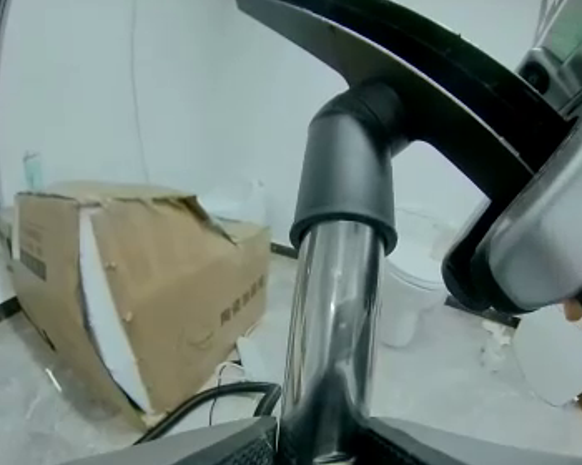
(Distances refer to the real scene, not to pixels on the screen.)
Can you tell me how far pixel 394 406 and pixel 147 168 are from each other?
1963 millimetres

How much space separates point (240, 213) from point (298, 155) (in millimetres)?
597

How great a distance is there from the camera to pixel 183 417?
0.624m

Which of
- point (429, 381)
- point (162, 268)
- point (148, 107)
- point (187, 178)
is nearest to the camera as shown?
point (162, 268)

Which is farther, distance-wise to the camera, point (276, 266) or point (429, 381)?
point (276, 266)

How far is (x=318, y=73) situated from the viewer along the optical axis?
1.629m

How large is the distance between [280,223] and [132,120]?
4.036ft

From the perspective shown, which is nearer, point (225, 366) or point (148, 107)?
point (225, 366)

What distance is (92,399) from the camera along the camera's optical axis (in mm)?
617

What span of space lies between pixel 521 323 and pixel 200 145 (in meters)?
2.547

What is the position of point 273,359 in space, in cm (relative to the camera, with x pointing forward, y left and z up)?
(93.0, 8.0, -51.2)

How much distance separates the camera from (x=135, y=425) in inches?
21.97

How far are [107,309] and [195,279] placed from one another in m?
0.253

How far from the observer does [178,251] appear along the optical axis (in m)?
0.621

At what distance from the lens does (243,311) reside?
0.991 m

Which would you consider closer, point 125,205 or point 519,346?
point 125,205

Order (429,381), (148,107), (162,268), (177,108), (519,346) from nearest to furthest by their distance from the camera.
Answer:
1. (162,268)
2. (429,381)
3. (519,346)
4. (148,107)
5. (177,108)

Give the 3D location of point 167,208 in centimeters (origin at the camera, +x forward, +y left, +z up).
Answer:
(60.2, 30.1, 6.7)

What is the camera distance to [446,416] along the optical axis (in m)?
0.685

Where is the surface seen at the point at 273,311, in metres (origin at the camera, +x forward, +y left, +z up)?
(1.270, 0.097, -0.411)

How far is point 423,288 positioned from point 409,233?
1.760 ft

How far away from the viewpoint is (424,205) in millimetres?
1530

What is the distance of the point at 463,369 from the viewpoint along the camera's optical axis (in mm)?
925
